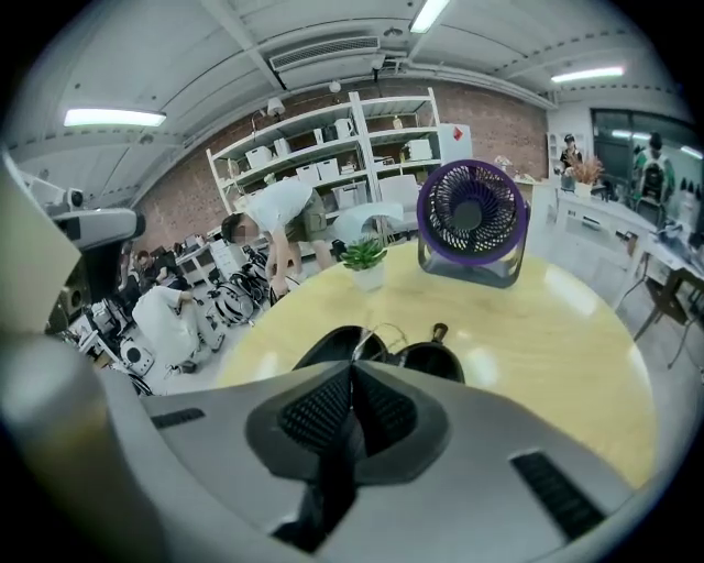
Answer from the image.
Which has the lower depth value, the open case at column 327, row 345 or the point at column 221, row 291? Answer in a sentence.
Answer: In this photo, of the open case at column 327, row 345 and the point at column 221, row 291, the one closer to the camera is the open case at column 327, row 345.
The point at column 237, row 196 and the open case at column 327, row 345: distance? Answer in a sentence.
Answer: The 3D distance between the point at column 237, row 196 and the open case at column 327, row 345 comes to 274.1 centimeters.
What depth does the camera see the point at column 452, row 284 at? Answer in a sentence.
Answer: Seen from the camera, the point at column 452, row 284 lies at a depth of 24.3 centimeters.
